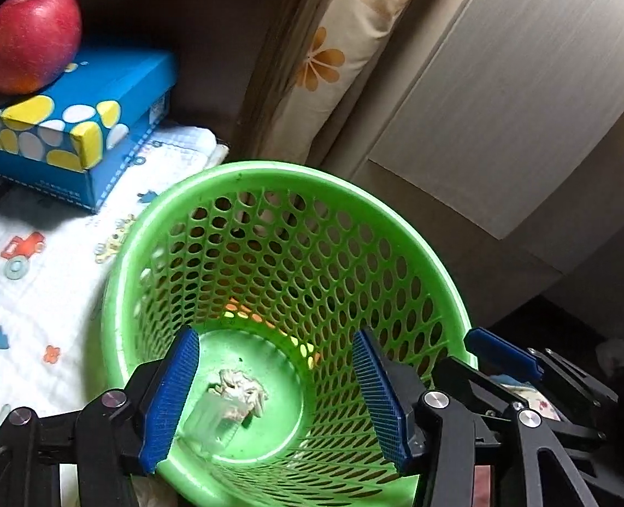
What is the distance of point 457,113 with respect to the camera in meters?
0.485

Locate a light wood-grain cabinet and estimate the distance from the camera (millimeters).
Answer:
(519, 75), 406 millimeters

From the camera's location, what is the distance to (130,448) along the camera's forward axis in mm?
59

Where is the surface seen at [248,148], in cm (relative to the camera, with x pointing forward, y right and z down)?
(38.3, -7.4, -12.5)

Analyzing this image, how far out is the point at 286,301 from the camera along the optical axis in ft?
1.284

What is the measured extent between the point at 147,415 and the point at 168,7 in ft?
1.054

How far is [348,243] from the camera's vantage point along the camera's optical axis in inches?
12.49

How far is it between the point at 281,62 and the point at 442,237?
531 millimetres

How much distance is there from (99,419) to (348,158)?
0.678 m

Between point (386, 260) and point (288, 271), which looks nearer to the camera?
point (386, 260)

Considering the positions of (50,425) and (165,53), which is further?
(165,53)

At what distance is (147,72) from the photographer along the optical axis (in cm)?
21.8

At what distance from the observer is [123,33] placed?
0.795 ft

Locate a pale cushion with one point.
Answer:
(361, 15)

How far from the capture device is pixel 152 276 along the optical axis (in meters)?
0.210

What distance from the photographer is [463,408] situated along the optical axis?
0.242ft

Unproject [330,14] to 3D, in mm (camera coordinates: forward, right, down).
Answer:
(468, 42, -404)

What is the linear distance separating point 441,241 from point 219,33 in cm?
61.2

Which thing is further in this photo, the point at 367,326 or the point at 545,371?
the point at 367,326
